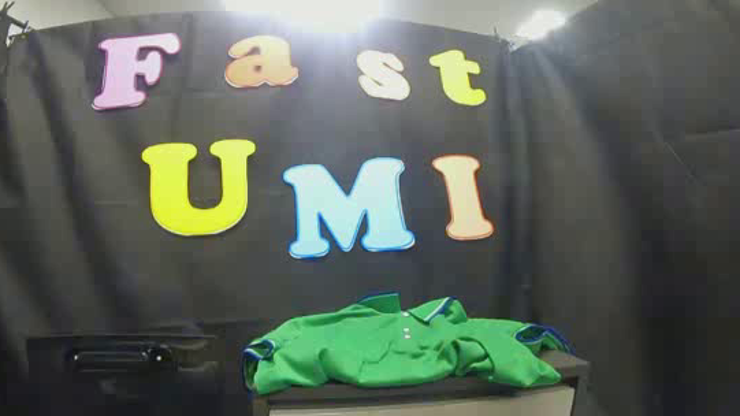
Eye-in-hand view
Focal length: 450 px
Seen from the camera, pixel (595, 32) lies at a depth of 121 centimetres.
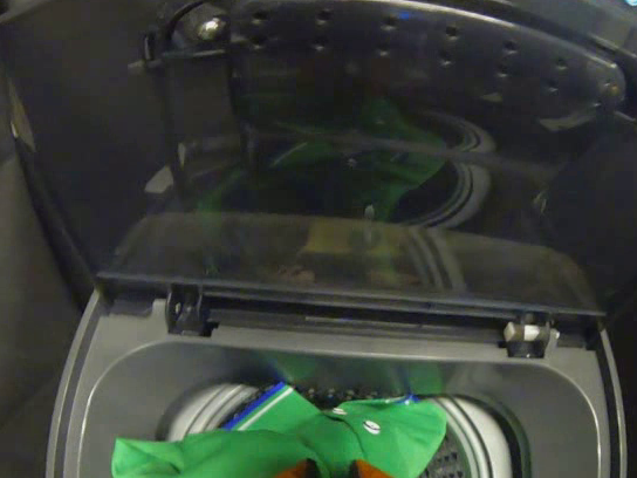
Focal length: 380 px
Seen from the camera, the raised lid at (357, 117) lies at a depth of 14 centimetres.
